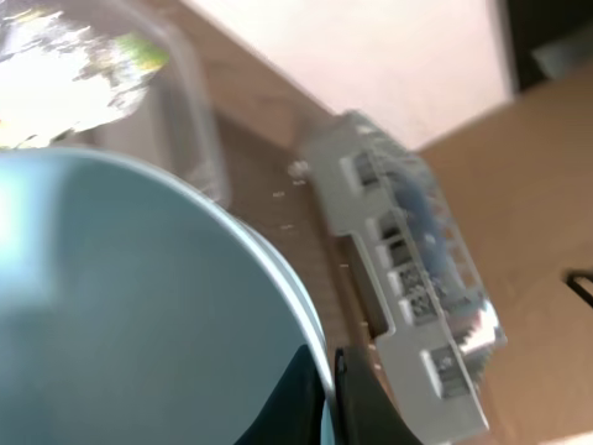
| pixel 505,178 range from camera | 101.0 cm |
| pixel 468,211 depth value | 105.8 cm |
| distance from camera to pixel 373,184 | 55.5 cm |
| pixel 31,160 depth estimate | 10.1 cm |
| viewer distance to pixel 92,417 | 12.8 cm |
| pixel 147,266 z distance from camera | 12.5 cm |
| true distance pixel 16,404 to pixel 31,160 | 7.5 cm |
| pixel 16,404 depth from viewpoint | 12.4 cm |
